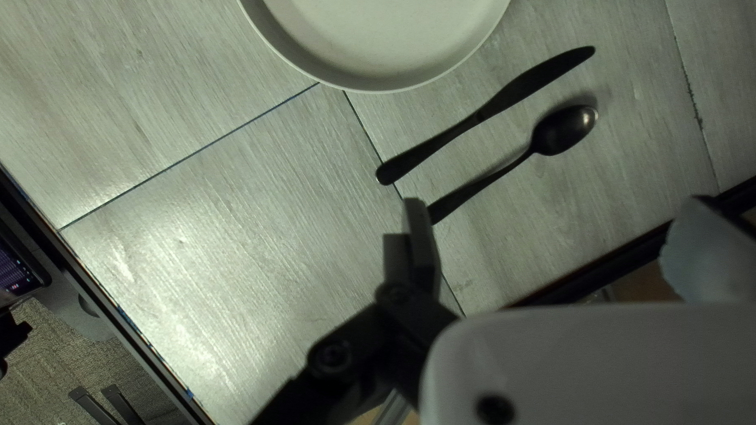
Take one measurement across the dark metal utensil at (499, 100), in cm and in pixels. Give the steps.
Actual size ≈ 23.6 cm
Edge pixels: (377, 179), (586, 46)
Size in pixels = √((586 - 377)² + (179 - 46)²) = 248 px
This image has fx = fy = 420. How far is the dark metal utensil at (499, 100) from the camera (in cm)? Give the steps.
Depth = focal length · actual size / size in pixels = 420 · 23.6 / 248 = 40.0 cm
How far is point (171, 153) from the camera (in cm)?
39.8
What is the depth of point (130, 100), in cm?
38.1
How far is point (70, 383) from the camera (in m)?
1.40
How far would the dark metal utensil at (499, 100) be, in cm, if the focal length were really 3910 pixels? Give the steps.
Depth = focal length · actual size / size in pixels = 3910 · 23.6 / 248 = 372.1 cm
